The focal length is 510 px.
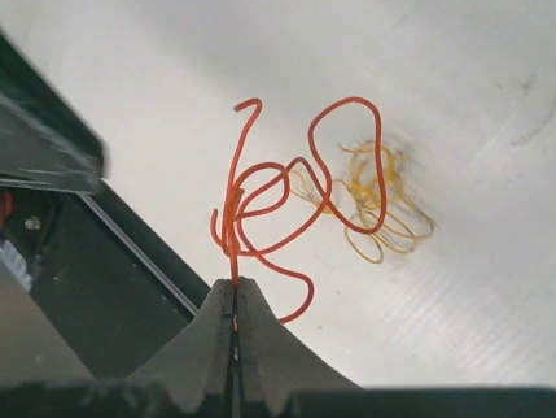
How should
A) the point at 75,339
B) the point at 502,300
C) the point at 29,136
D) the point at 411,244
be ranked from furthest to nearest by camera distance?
the point at 75,339, the point at 411,244, the point at 502,300, the point at 29,136

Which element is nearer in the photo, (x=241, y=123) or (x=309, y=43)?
(x=309, y=43)

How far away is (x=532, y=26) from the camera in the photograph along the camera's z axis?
0.269m

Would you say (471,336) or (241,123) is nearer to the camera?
(471,336)

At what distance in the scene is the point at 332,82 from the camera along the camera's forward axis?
12.72 inches

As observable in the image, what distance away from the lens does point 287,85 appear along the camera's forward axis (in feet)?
1.109

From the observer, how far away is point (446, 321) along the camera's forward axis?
1.000ft

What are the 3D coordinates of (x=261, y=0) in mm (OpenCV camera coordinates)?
(-12, -138, 340)

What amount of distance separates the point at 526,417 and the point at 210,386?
5.0cm

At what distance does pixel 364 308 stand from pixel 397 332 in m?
0.025

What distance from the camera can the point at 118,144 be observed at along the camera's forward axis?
16.49 inches

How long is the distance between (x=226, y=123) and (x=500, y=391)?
0.342m

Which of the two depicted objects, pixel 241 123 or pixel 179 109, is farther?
pixel 179 109

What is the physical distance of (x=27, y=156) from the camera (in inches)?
5.24

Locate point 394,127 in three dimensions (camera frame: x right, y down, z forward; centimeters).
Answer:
(6.8, -4.8, 30.7)

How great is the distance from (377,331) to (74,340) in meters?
0.299

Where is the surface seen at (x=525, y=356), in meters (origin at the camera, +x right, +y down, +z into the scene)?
(0.137, 0.082, 0.286)

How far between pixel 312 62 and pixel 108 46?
18.7cm

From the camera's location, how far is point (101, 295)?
44.4cm

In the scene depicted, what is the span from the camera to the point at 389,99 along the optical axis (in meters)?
0.307

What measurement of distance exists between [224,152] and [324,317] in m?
0.136

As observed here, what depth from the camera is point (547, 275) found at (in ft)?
0.910

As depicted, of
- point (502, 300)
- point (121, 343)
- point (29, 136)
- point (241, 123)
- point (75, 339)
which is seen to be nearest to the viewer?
point (29, 136)
